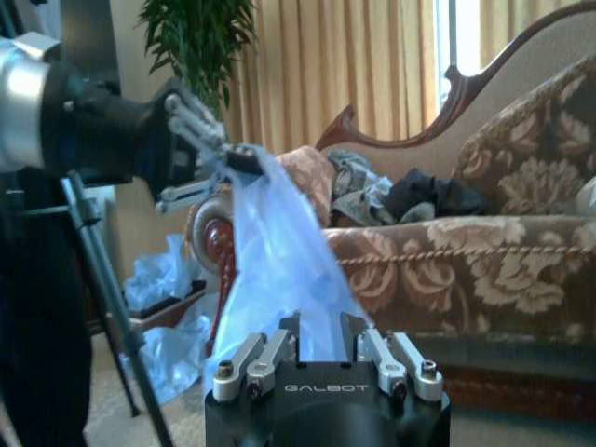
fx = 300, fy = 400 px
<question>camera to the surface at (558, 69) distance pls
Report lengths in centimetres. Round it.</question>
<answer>about 144 centimetres</answer>
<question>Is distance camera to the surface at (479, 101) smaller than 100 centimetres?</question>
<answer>no</answer>
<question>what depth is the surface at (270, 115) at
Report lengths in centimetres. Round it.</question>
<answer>about 274 centimetres</answer>
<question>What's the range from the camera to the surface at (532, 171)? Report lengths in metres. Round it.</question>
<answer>about 1.23 metres</answer>
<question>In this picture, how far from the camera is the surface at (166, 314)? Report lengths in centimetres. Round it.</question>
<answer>about 153 centimetres</answer>
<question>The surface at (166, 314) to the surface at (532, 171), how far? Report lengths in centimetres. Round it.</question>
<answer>about 172 centimetres</answer>
